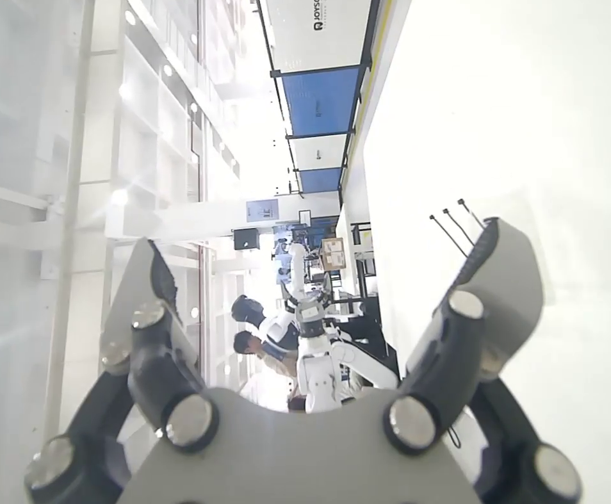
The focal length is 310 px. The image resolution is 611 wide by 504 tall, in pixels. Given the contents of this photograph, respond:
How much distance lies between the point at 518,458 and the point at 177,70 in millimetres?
6152

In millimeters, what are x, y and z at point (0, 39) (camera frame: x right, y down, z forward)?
(-3124, -2186, 2776)

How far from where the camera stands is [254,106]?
546.5cm

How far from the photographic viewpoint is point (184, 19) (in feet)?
15.611

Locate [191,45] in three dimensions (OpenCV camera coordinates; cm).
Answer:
(-207.6, -383.0, 498.5)

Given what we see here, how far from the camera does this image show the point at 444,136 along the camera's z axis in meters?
0.344

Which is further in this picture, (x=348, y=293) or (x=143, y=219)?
(x=143, y=219)

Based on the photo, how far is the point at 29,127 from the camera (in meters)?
3.154

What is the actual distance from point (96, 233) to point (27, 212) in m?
0.705

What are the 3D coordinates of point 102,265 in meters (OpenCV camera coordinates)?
(-2.581, 0.150, 3.760)

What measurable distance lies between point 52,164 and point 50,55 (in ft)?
4.246

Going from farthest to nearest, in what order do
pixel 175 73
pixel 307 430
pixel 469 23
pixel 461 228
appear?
pixel 175 73 > pixel 461 228 > pixel 469 23 > pixel 307 430

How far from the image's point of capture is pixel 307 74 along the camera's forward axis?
109.46 inches

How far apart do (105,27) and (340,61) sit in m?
3.386

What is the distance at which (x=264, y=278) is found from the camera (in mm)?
5951

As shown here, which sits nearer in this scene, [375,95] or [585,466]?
[585,466]

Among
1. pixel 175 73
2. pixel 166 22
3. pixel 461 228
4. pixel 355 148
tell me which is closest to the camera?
pixel 461 228

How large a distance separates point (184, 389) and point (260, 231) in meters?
5.350

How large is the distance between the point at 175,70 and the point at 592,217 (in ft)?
20.450

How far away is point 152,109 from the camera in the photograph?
479.8 centimetres

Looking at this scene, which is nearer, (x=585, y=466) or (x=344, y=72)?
(x=585, y=466)

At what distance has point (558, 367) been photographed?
22.1 cm

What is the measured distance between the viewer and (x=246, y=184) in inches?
224.24
